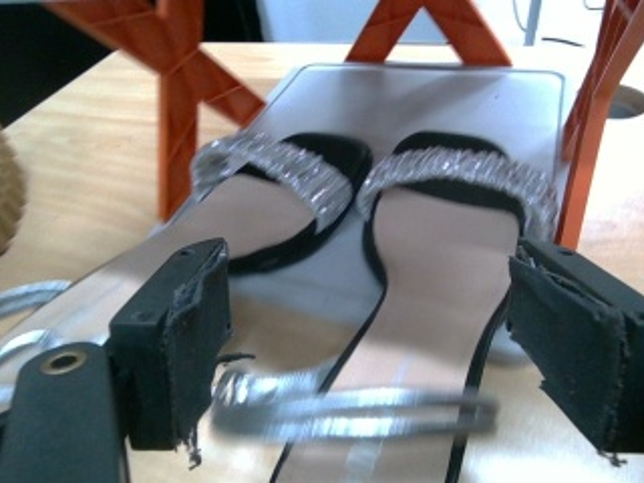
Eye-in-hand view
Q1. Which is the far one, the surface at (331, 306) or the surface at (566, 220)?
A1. the surface at (331, 306)

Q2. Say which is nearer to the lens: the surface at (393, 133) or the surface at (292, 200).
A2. the surface at (292, 200)

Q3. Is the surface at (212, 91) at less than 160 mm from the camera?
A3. no

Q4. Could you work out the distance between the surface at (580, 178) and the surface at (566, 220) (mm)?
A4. 19 mm

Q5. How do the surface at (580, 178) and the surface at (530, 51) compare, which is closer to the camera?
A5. the surface at (580, 178)

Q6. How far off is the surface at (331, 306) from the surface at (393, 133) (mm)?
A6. 146 mm

